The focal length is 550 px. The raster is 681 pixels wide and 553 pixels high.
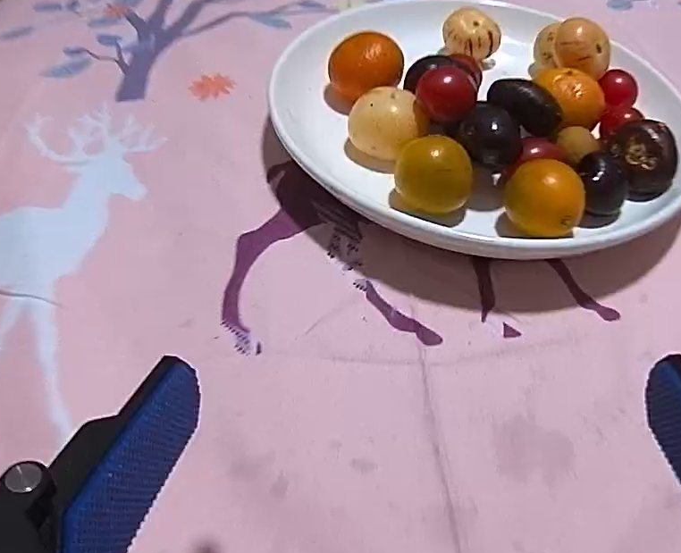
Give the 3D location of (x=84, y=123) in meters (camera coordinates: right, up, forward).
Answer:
(-0.178, 0.098, 0.337)

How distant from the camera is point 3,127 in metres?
0.33

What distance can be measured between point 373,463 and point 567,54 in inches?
10.07

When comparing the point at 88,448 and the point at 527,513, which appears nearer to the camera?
the point at 88,448

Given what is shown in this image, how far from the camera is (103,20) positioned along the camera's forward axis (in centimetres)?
44.7

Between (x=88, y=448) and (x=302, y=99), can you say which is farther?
(x=302, y=99)

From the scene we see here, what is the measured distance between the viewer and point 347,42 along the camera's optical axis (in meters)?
0.31

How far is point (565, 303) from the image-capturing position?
0.24 meters

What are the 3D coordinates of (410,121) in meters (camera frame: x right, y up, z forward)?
(0.035, 0.079, 0.271)

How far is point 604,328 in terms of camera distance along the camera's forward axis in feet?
0.74

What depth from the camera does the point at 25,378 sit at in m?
0.21

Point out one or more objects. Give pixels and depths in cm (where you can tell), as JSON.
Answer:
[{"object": "white plate", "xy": [306, 122]}, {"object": "pink tablecloth", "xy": [163, 247], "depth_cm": 26.6}]

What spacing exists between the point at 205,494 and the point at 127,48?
0.37 meters

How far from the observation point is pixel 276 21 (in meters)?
0.42

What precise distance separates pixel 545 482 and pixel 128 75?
380 millimetres

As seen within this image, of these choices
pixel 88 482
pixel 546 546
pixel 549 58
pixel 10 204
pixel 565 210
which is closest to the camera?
pixel 88 482

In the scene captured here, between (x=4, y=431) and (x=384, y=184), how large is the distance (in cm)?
21.9

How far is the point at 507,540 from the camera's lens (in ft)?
0.56
